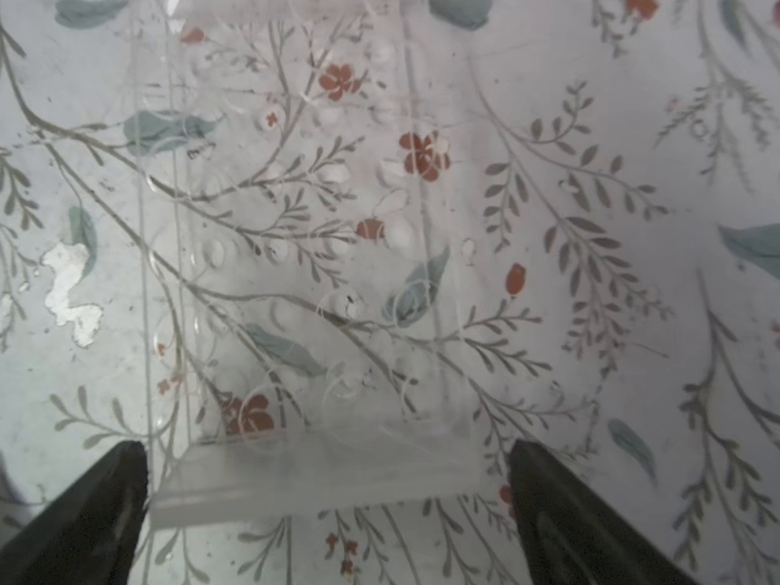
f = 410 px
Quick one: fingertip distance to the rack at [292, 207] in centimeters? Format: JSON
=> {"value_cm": 7.0}
